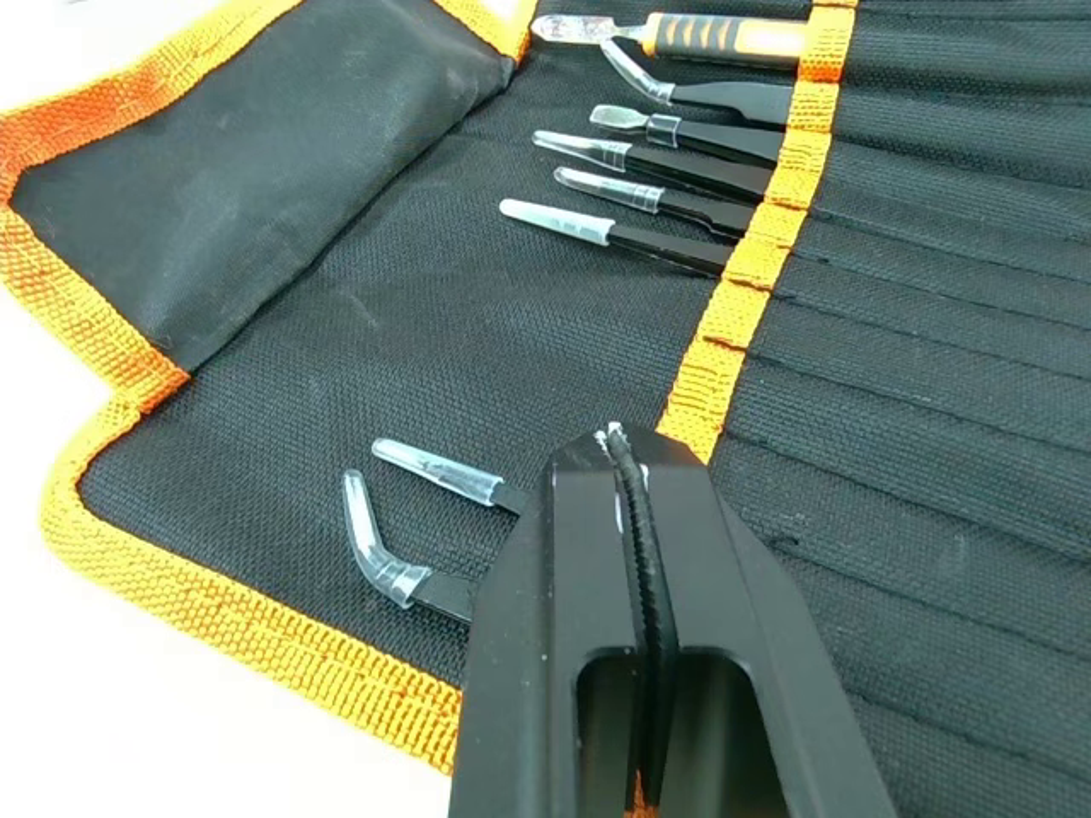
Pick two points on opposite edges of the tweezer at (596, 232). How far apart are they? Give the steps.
Actual size ≈ 5.0 cm
Opposite edges: (502, 211), (725, 262)
Apparent size = √((725 − 502)² + (262 − 211)²) = 229 px
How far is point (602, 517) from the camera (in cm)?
7.1
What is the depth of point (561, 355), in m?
0.122
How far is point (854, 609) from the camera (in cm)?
9.0
